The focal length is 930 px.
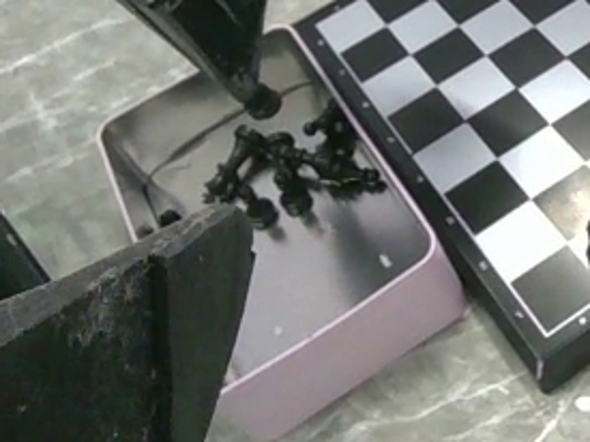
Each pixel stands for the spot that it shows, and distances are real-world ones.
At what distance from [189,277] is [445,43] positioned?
1.301 ft

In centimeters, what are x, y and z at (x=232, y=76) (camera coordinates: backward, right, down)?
(-44.5, -2.7, -6.7)

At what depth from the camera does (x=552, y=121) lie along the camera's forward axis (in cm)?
44.6

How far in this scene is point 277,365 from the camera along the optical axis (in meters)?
0.39

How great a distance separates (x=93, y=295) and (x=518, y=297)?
31.0 cm

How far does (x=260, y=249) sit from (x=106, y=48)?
8.90 inches

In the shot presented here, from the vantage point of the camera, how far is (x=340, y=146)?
1.659ft

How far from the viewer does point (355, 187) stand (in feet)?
1.62

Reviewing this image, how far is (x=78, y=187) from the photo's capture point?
580 millimetres

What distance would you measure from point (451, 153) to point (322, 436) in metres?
0.14

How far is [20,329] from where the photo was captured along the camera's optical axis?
10.4 centimetres

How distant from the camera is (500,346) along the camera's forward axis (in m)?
0.41

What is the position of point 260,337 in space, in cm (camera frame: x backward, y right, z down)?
(-46.5, -1.3, 5.4)

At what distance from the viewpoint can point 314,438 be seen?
42.5cm

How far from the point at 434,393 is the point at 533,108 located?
0.490 ft

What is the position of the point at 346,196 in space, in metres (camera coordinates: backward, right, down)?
(-0.493, 0.028, -0.013)

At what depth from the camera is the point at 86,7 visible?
0.69m

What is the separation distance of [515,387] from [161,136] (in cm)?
24.8
